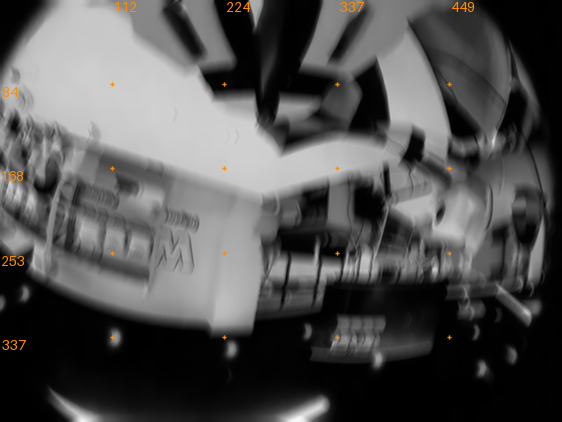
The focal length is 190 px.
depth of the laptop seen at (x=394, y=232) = 0.66 m
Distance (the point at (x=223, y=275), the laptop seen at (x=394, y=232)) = 2.44 m
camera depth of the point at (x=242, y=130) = 0.56 m
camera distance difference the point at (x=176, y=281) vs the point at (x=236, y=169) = 1.47 m
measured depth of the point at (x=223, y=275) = 2.53 m
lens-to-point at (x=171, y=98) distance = 0.42 m
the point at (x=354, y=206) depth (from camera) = 2.54 m
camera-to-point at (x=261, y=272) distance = 2.80 m
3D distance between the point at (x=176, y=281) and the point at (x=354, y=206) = 2.88 m
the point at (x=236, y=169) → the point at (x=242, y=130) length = 0.33 m
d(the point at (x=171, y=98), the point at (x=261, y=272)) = 2.78 m
